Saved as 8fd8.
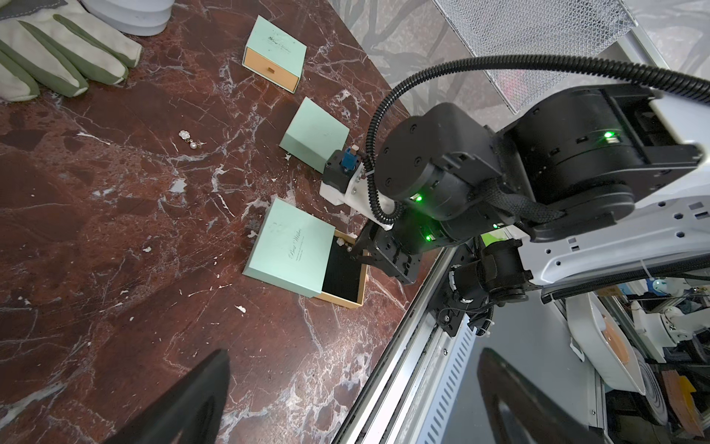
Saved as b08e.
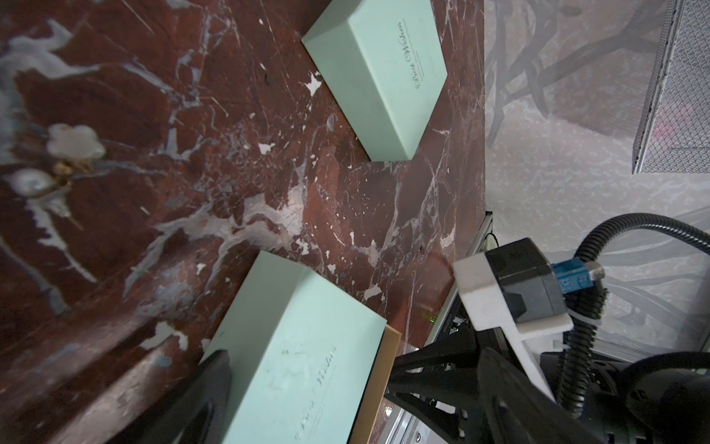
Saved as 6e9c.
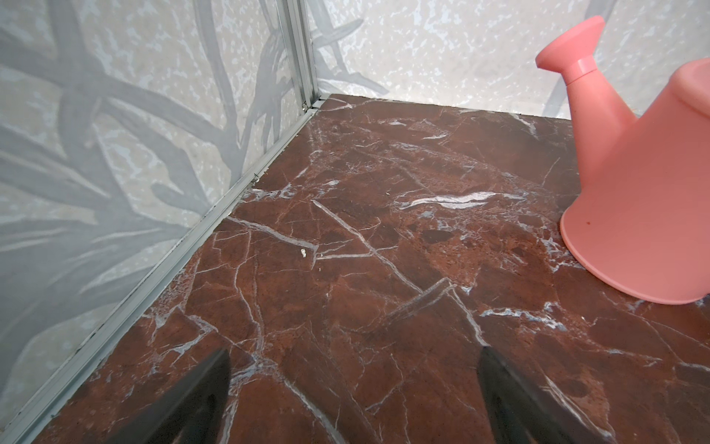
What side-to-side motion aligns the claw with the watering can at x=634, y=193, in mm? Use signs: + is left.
-176
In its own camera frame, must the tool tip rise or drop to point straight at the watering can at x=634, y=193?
up
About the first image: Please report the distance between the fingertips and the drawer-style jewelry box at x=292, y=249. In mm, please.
230
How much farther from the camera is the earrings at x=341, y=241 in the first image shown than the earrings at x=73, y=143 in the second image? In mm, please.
295
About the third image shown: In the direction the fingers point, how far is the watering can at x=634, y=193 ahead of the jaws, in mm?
84
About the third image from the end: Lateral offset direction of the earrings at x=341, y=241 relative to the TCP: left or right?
left
